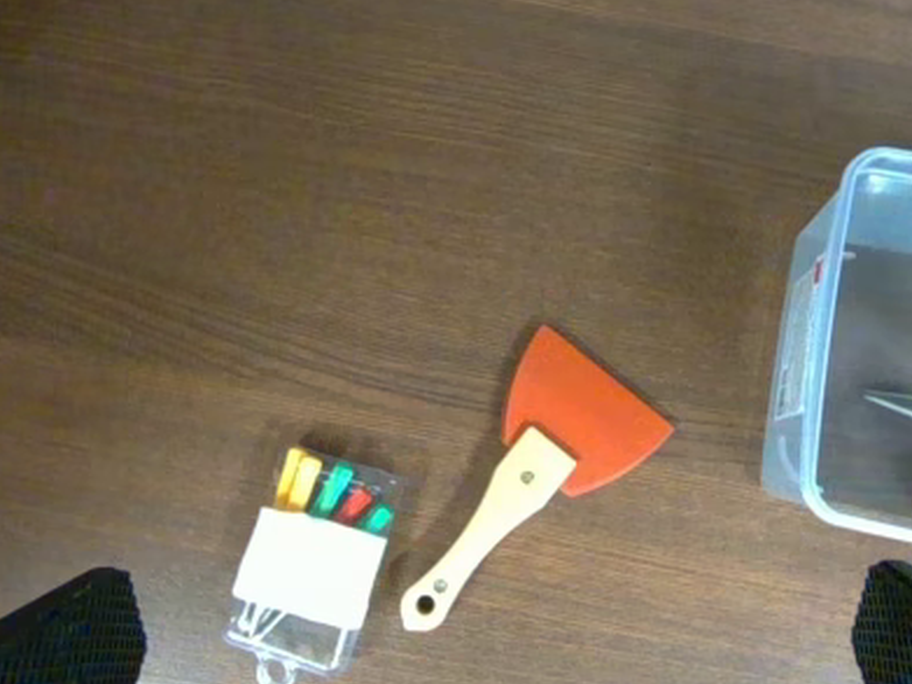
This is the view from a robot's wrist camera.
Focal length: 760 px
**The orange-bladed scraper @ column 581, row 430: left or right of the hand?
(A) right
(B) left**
A

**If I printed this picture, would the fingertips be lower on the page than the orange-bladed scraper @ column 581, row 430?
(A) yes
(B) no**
A

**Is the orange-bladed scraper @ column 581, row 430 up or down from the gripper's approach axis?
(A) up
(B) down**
B

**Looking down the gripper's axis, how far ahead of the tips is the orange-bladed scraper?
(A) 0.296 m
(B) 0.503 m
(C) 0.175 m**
A

